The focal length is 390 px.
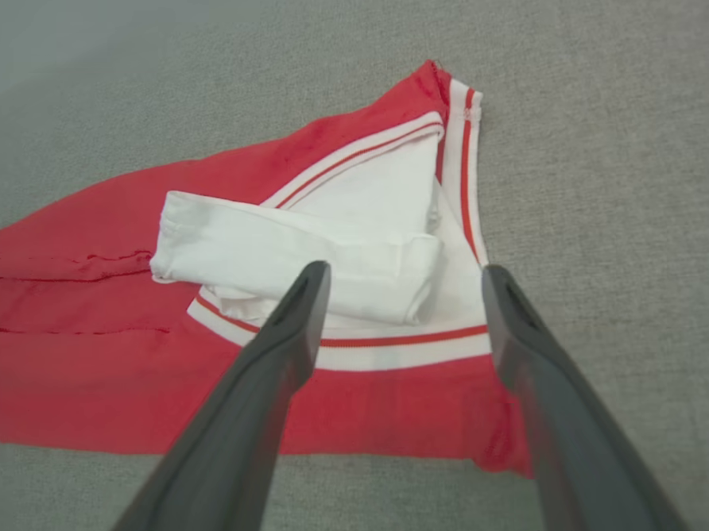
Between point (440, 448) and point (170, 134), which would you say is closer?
point (440, 448)

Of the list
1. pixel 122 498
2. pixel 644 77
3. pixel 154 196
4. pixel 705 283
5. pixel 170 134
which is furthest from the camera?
pixel 170 134

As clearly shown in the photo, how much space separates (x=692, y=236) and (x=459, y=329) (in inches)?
3.93

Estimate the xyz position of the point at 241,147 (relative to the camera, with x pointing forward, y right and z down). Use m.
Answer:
(0.252, -0.070, -0.074)

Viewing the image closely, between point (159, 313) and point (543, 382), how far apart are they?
0.21 meters

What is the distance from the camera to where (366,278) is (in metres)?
0.16

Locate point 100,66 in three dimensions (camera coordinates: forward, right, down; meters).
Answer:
(0.408, -0.252, -0.199)

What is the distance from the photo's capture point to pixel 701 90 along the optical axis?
14.8cm

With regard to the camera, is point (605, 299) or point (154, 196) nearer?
point (605, 299)

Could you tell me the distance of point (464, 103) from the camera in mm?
180

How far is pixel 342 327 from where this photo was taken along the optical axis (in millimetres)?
173

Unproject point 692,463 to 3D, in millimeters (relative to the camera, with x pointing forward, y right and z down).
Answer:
(118, 117, 70)

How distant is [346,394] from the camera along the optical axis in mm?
170

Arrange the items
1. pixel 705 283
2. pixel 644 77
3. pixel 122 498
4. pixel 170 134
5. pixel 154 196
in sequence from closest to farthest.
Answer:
pixel 705 283, pixel 644 77, pixel 122 498, pixel 154 196, pixel 170 134

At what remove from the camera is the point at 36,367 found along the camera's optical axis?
252 millimetres

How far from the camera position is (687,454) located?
12.0cm

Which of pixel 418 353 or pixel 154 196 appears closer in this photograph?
pixel 418 353

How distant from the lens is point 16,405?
0.842 ft

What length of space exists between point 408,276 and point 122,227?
0.640 feet

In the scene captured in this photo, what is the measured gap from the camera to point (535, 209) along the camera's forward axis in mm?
163

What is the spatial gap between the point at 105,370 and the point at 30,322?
0.303 ft

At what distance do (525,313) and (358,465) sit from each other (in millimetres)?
117

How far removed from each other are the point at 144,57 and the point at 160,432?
330 millimetres
